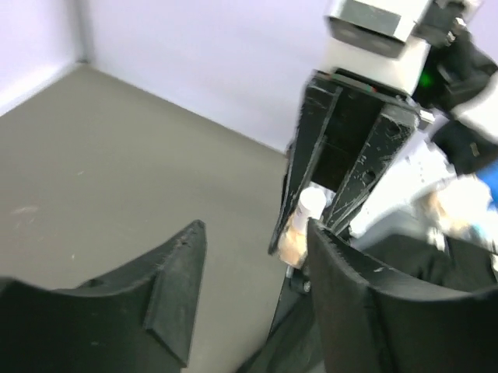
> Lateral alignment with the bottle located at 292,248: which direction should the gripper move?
right
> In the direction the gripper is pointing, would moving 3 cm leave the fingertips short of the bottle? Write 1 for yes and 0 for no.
0
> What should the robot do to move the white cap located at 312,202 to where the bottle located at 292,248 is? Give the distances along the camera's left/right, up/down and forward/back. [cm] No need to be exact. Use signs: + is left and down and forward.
(1, 3, 2)
